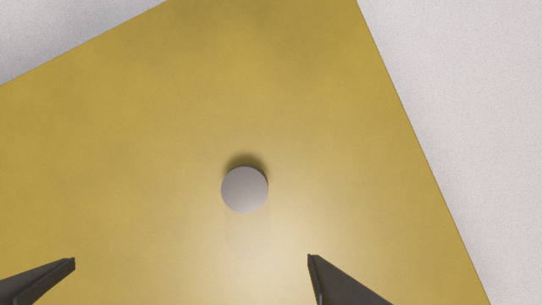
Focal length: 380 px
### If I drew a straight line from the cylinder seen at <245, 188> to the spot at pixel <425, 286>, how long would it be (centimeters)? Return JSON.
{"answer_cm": 22.1}

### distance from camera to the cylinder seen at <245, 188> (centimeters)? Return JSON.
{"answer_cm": 37.1}

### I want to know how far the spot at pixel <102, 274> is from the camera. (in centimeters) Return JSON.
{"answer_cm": 40.5}

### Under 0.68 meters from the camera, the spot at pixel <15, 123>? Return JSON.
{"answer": true}

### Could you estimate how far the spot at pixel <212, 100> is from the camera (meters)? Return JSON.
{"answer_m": 0.384}

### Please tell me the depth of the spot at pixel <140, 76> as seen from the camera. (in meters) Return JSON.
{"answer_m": 0.382}

